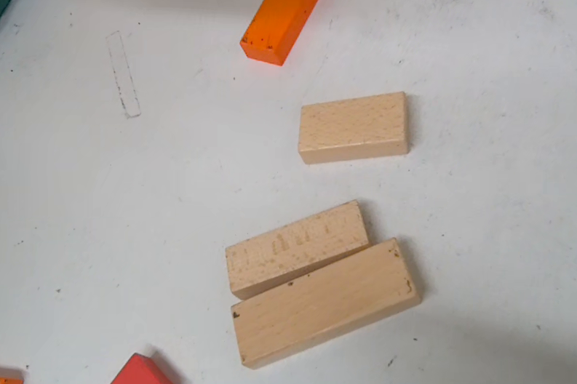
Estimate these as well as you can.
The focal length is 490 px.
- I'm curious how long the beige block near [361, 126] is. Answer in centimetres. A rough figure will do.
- 6 cm
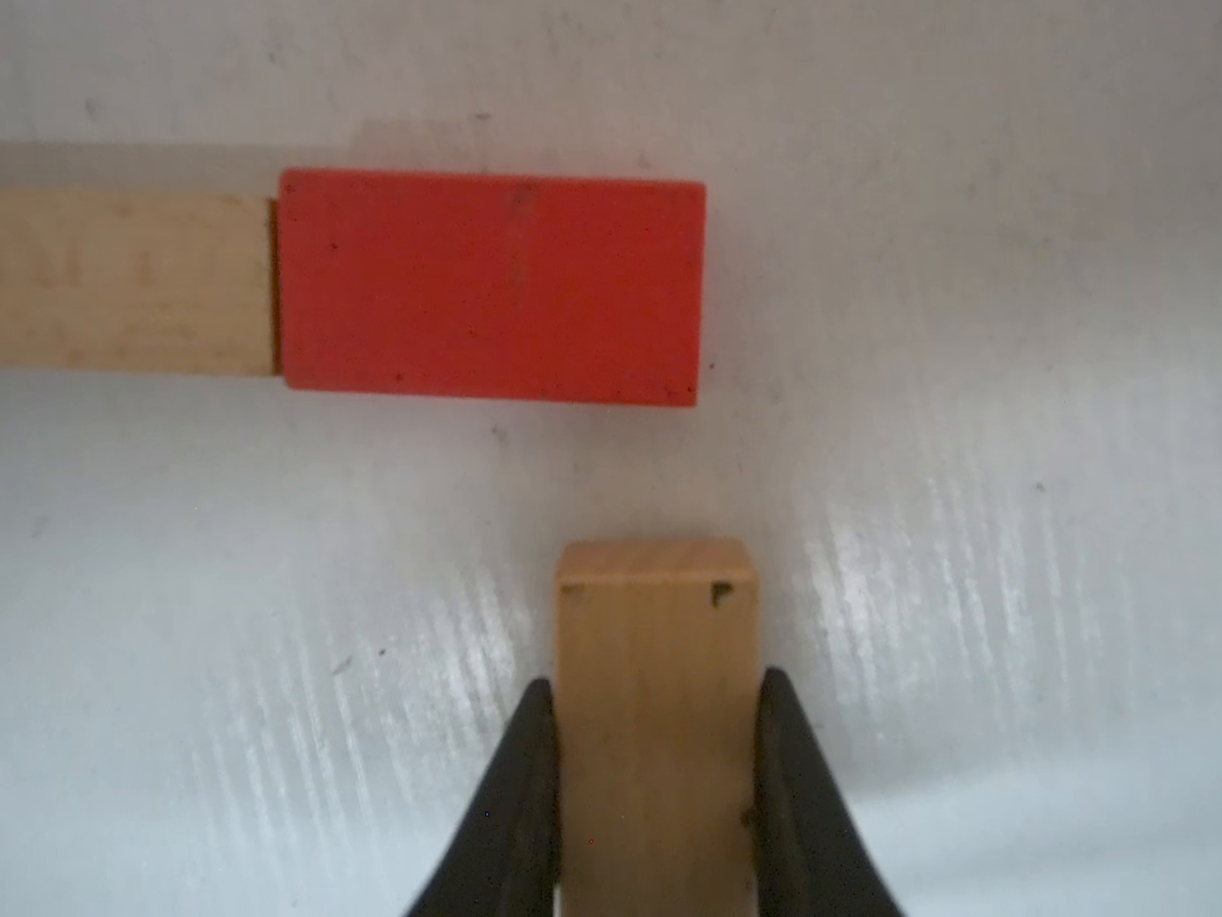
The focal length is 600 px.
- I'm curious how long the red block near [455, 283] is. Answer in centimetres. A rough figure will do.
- 6 cm
